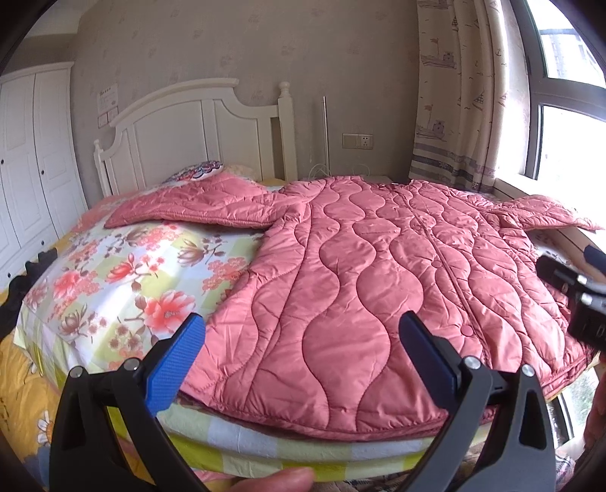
how far is the spot at (366,164) from the floral bed @ (125,273) in real life
No need to be exact. Say it as you would aloud.
Answer:
fifty-one inches
Check the photo: how much farther is the floral bed @ (125,273) than the spot at (318,309)? No need to be exact. Say it as you would aloud.
Answer:
three inches
i need the depth for the spot at (330,444)
No need to be exact. Say it as you would aloud.
Answer:
five inches
From where this photo was taken, how far away is the spot at (390,59)? No need to be exact. Say it as you would aloud.
Answer:
thirty-seven inches
how far away is the spot at (339,340) from the camera in this shot
No need to be exact. Say it as you would aloud.
Answer:
eight inches
